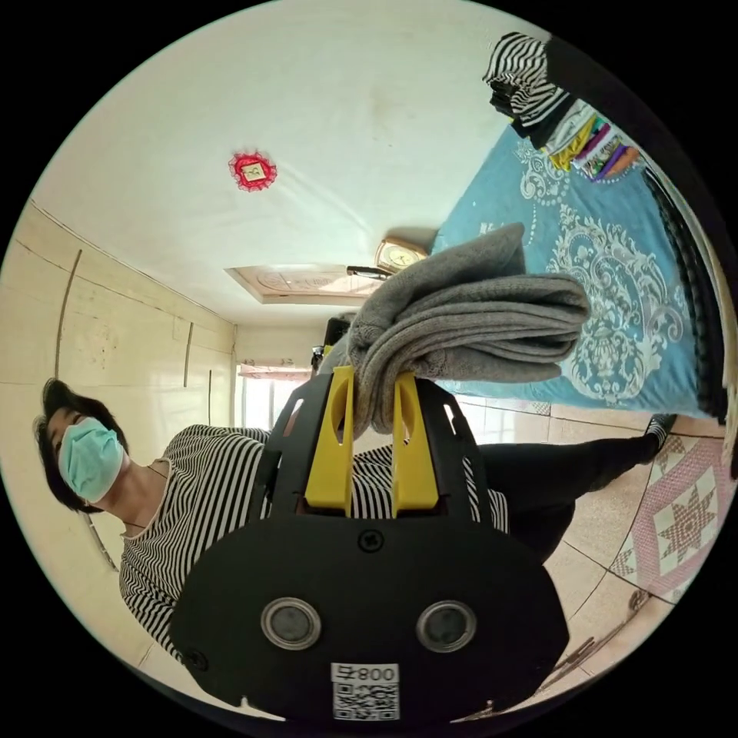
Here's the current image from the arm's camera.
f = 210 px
What's the range from the camera to pixel (350, 296) in centimetres? approx. 262 cm
Pixel (324, 275) from pixel (350, 296), distance in centimetres? approx. 64 cm
What depth would a depth sensor at the camera report for pixel (269, 337) in centimetres? approx. 353 cm
Of the two, pixel (377, 214) and pixel (324, 275), which is closest to the camera? pixel (377, 214)
Would you say pixel (319, 287) sits under 400 cm away from the camera? yes
